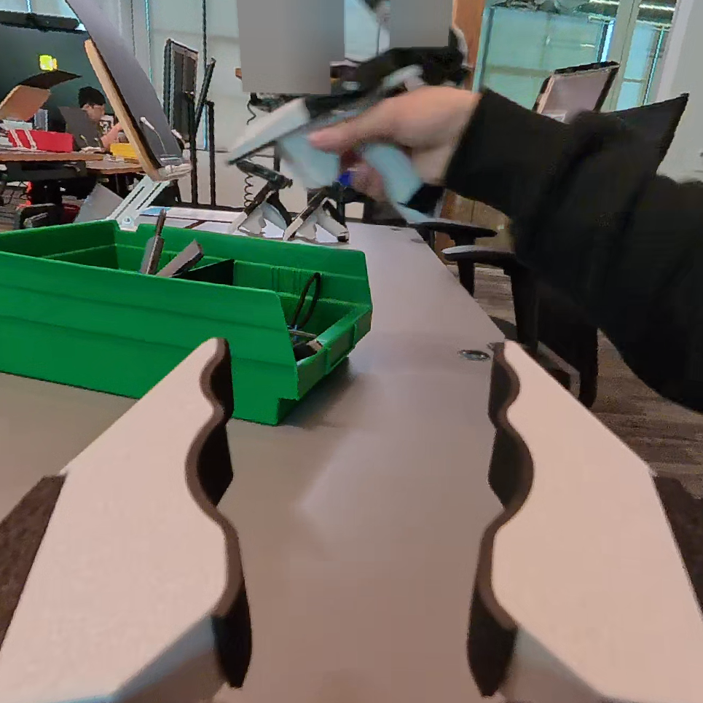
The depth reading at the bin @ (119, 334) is 0.435 m.
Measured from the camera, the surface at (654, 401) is 2.642 m away.
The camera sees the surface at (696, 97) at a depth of 3.654 m.
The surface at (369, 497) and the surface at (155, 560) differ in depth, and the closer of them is the surface at (155, 560).
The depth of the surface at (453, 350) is 0.647 m.
